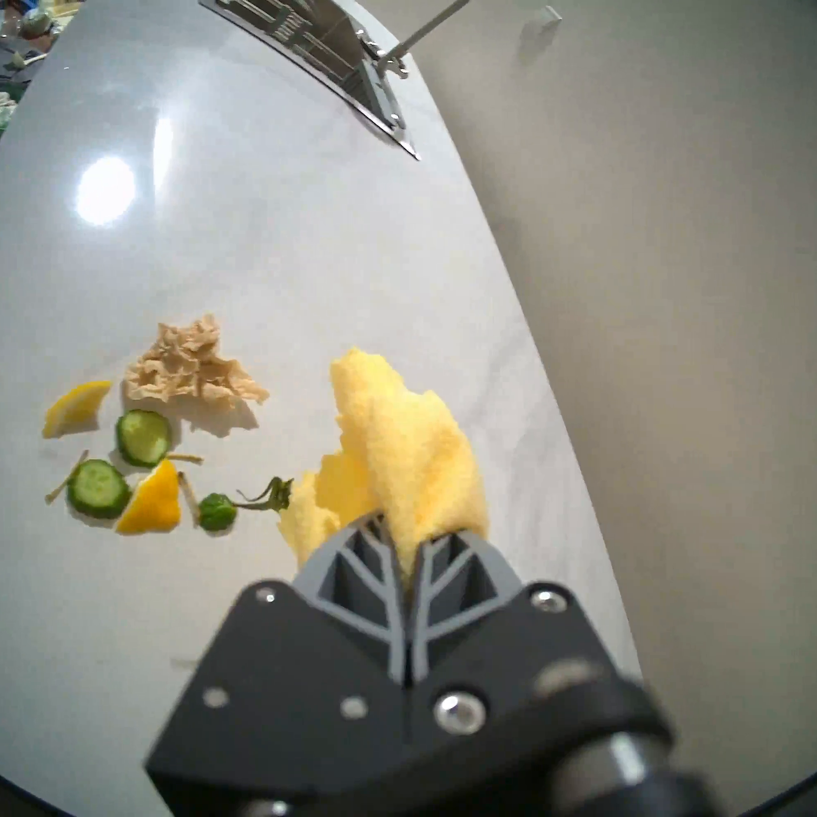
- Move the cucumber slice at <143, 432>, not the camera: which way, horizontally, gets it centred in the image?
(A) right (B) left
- (A)
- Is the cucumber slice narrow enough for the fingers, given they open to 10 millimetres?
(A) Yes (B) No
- (B)
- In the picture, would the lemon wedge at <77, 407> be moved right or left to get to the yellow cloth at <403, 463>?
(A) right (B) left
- (A)
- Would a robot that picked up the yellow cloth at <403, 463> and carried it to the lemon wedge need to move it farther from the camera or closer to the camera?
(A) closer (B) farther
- (B)
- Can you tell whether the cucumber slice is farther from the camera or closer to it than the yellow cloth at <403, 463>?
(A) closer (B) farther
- (B)
